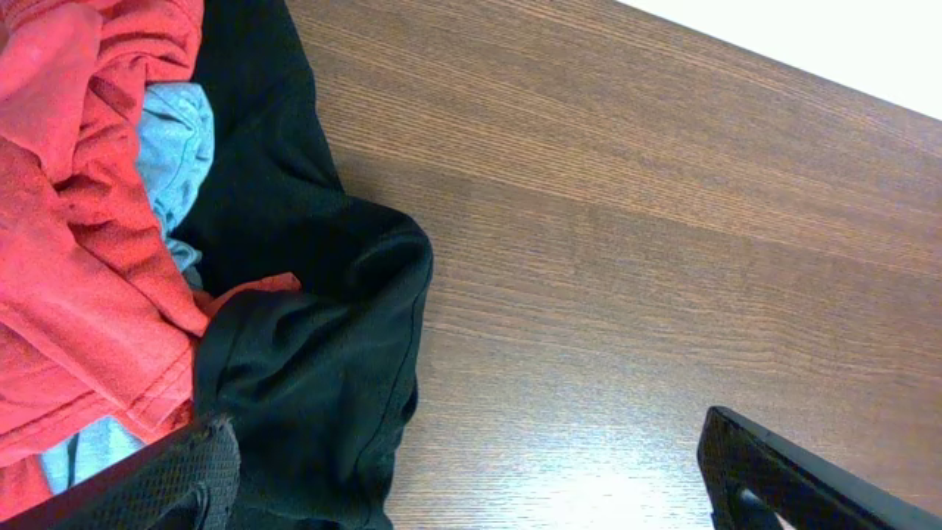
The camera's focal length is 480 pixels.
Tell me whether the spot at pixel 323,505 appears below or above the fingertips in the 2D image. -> In the 2D image, the spot at pixel 323,505 is below the fingertips.
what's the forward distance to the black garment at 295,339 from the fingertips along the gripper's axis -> The remaining forward travel before the fingers are even with the black garment at 295,339 is 11.9 cm.
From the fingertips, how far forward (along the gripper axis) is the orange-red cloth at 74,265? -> Measured along the approach axis, the fingertips are short of the orange-red cloth at 74,265 by 10.5 cm.
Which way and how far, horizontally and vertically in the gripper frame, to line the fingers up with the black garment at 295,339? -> The in-plane displacement from the gripper axis to the black garment at 295,339 amounts to 8.4 cm to the left and 6.0 cm down.
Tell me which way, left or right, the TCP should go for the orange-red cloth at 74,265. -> The orange-red cloth at 74,265 is positioned to the gripper's left.
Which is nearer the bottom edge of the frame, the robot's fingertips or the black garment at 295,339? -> The robot's fingertips are closer to the bottom edge than the black garment at 295,339.
